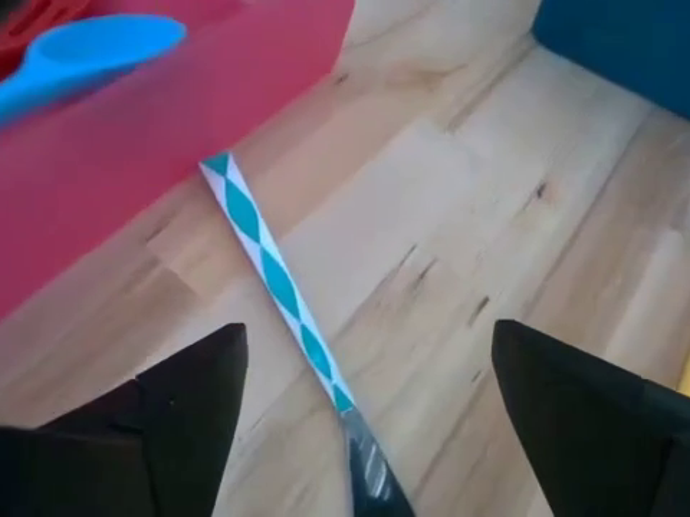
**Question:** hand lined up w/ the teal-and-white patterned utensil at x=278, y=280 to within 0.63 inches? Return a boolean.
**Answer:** False

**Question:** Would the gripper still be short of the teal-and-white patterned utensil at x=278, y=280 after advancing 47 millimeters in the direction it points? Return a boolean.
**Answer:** True

